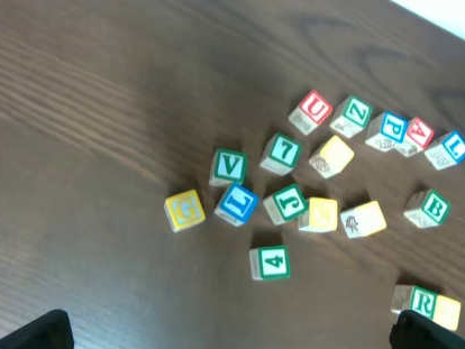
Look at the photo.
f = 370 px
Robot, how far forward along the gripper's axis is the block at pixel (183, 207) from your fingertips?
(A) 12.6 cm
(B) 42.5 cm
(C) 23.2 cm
(C) 23.2 cm
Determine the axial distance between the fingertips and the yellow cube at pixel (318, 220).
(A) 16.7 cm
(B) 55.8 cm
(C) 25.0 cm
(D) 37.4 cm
(C) 25.0 cm
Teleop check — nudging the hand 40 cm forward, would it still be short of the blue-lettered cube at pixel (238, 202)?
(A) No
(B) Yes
(A) No
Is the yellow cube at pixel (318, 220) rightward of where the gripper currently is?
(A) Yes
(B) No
(A) Yes
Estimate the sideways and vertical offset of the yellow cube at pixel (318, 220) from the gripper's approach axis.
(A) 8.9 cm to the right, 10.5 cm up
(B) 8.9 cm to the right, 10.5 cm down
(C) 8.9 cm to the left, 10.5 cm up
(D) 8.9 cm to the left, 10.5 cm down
(B) 8.9 cm to the right, 10.5 cm down
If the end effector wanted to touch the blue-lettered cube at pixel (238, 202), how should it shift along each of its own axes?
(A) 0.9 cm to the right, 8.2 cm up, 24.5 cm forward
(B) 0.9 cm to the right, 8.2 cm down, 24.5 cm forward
(B) 0.9 cm to the right, 8.2 cm down, 24.5 cm forward
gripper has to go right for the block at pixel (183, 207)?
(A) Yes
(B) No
(B) No
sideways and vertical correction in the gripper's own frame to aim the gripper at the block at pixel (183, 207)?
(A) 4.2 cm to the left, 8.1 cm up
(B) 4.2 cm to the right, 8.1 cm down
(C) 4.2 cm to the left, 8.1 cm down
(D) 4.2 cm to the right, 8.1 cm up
(C) 4.2 cm to the left, 8.1 cm down
